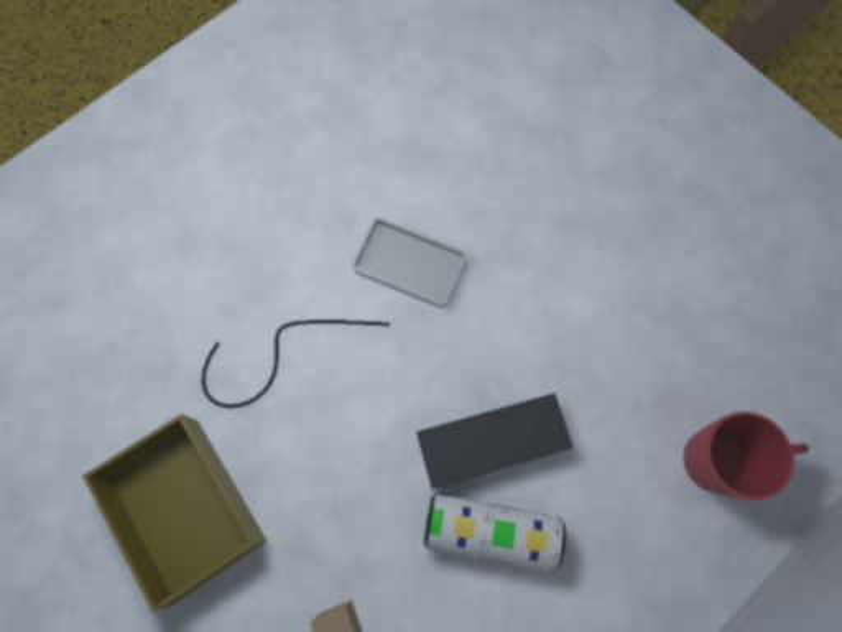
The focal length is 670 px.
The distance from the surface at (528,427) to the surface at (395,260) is 24 cm.
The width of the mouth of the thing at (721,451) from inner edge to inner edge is 8 cm.
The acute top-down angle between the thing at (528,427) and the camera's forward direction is 74°.
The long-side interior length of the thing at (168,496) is 14 cm.
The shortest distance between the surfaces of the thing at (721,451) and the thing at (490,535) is 14 cm.
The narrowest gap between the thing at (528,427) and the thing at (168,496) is 17 cm.
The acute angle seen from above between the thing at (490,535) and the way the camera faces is 81°.
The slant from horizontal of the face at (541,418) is 0°.
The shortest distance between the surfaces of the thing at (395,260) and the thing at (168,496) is 23 cm.
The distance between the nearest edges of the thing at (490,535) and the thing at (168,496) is 16 cm.
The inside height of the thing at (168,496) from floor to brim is 5 cm.
